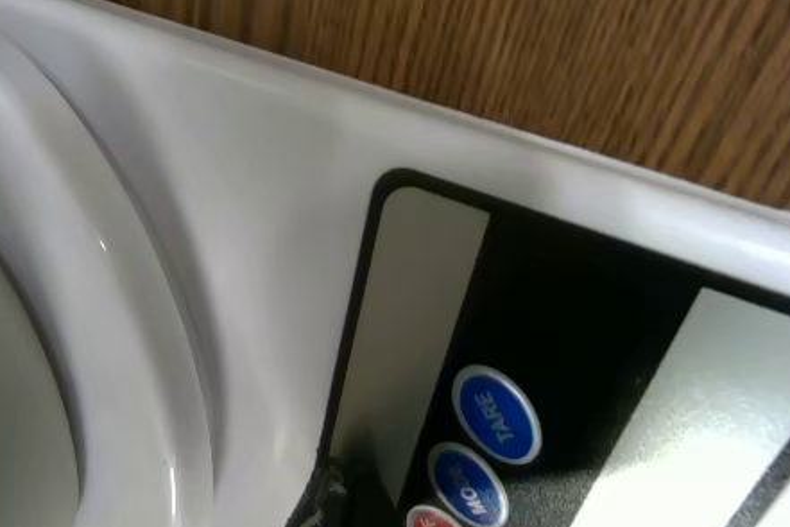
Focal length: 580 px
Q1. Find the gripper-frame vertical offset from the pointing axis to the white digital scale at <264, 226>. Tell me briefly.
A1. It's 42 millimeters up.

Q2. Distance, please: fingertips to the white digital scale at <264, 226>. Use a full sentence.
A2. From the fingertips, the distance to the white digital scale at <264, 226> comes to 46 millimeters.

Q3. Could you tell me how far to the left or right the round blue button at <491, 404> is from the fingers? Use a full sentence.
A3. The TCP must translate sideways to align with the round blue button at <491, 404>, by 19 millimeters to the right.

